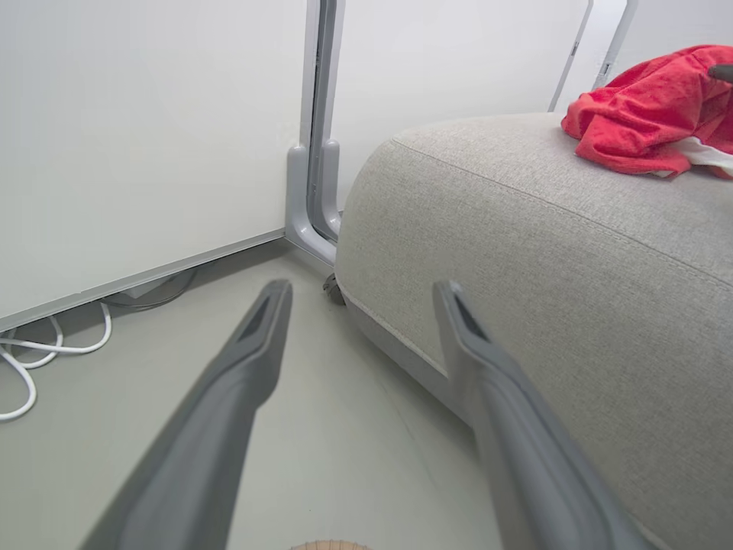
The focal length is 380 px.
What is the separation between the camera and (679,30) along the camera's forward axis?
947 millimetres

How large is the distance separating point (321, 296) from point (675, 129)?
54.3cm

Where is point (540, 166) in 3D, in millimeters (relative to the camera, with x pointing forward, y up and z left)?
(342, 102, -164)

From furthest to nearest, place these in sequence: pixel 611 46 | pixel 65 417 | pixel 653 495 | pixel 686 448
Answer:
pixel 611 46 → pixel 65 417 → pixel 653 495 → pixel 686 448

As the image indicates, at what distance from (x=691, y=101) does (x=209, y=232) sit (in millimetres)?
622

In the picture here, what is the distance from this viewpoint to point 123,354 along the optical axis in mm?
525

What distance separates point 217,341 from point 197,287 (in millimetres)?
141

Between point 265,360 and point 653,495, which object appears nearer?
point 265,360

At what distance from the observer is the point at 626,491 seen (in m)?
0.302

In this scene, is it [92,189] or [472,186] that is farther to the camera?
[92,189]

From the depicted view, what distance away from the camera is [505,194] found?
333mm

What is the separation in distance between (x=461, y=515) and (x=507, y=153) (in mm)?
395

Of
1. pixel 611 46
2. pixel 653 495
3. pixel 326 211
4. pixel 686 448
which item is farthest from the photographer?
pixel 611 46

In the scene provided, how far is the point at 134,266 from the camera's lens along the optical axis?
54.1cm

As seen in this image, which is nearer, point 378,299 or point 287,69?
point 378,299

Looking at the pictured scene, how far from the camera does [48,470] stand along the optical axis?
392 millimetres

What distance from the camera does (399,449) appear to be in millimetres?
469

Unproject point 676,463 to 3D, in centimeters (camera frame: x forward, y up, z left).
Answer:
(26.7, -14.0, -23.0)

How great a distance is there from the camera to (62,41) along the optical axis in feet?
1.182

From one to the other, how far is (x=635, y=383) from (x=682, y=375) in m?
0.031

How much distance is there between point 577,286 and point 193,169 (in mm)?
506

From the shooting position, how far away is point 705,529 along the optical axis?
0.264m

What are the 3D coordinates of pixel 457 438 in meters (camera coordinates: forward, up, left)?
(0.493, -0.215, -0.121)
